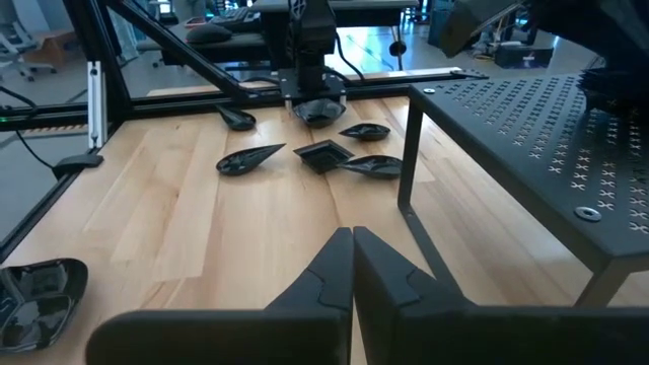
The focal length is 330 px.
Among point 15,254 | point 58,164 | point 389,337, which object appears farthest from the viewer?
point 58,164

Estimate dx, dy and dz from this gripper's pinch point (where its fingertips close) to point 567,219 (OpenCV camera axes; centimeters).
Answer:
(9.6, -0.4, 3.2)

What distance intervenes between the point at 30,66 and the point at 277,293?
5.01 m

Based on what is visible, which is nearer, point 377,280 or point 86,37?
point 377,280

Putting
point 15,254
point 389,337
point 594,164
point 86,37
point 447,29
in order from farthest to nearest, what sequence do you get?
1. point 86,37
2. point 15,254
3. point 447,29
4. point 594,164
5. point 389,337

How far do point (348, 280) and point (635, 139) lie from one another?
0.23 m

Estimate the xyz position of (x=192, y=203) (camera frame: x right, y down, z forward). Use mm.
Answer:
(-153, 21, 387)

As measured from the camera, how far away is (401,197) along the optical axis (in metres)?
0.37

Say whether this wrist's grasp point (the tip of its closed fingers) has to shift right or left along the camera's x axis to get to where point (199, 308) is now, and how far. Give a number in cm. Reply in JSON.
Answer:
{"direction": "left", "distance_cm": 11.1}

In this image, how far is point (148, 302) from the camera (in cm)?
27.4

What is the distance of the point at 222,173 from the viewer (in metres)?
0.44

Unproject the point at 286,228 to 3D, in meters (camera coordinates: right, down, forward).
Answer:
(-0.037, 0.045, 0.346)

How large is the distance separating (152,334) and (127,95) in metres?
0.68

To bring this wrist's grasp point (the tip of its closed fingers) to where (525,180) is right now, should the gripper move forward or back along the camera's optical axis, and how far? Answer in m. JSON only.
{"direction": "forward", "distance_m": 0.056}

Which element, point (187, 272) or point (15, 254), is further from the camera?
point (15, 254)

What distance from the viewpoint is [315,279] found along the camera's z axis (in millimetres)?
68

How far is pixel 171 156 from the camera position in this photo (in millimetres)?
485

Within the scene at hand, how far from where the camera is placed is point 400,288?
6.6cm

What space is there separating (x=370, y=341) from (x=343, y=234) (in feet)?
0.10

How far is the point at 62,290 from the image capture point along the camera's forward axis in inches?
10.35

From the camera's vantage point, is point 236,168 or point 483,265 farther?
point 236,168

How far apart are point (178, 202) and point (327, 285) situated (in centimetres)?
36.6

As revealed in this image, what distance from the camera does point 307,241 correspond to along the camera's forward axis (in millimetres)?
328

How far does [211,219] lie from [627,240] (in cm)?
33.6

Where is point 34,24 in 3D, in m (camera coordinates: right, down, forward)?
(-3.430, -1.920, 3.902)

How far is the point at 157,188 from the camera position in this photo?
16.39 inches

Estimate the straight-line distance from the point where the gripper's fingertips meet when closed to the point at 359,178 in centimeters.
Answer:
31.5
